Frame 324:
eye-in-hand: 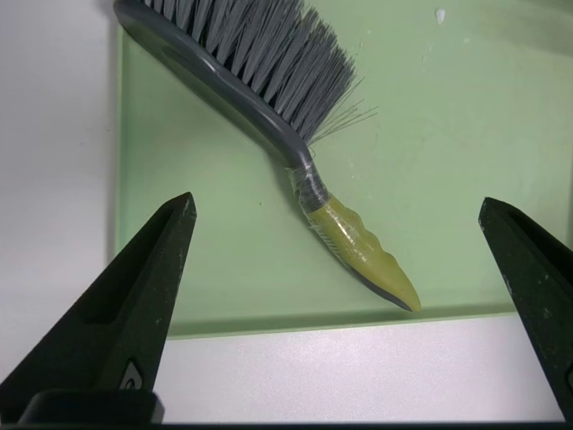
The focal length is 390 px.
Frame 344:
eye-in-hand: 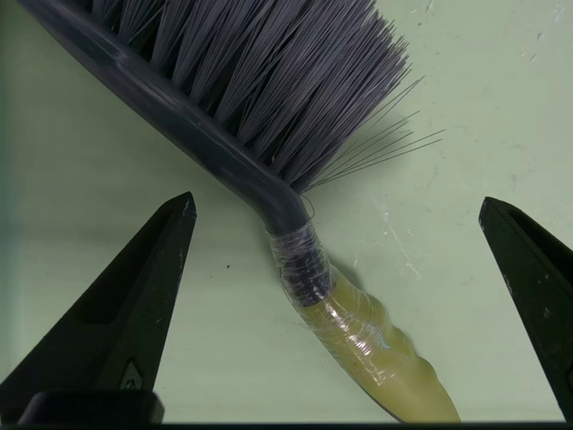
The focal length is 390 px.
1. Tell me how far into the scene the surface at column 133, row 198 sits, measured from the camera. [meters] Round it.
Roughly 0.16m from the viewpoint.
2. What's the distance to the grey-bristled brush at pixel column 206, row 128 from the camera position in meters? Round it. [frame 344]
That's 0.11m.
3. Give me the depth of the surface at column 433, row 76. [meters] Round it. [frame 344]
Its depth is about 0.16m.
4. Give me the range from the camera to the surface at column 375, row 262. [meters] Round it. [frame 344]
I'd say 0.17m.
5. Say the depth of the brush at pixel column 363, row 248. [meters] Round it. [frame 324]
It's roughly 0.26m from the lens.
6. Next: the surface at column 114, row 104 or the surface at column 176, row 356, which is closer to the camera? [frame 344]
The surface at column 114, row 104, it seems.
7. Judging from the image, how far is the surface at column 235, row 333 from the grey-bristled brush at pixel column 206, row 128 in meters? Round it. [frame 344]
About 0.10m apart.
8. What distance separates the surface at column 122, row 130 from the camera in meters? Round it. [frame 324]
Looks like 0.24m.
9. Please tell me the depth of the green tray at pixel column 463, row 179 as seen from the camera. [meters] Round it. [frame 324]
Estimated at 0.30m.
